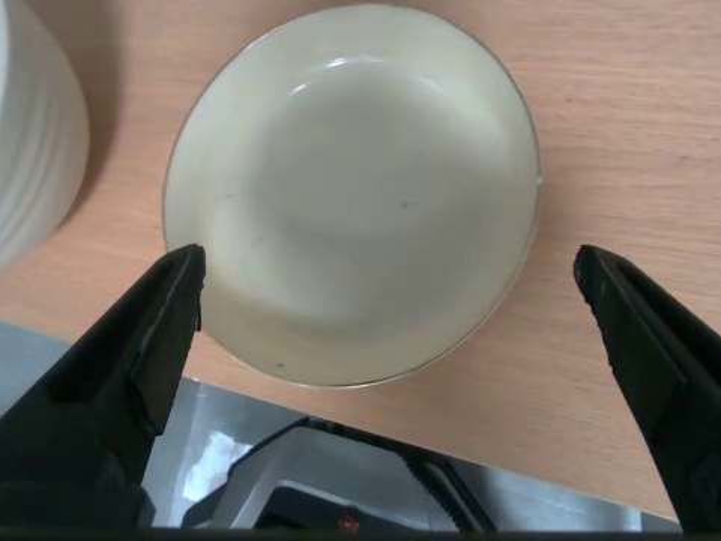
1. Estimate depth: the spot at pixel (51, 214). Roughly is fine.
8 inches, roughly.
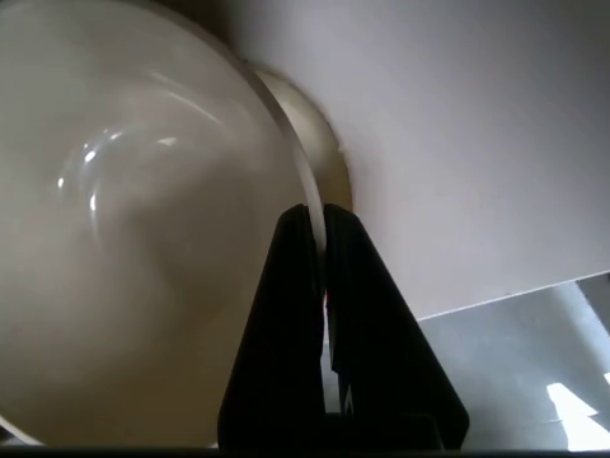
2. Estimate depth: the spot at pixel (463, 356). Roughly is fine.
23 inches, roughly.
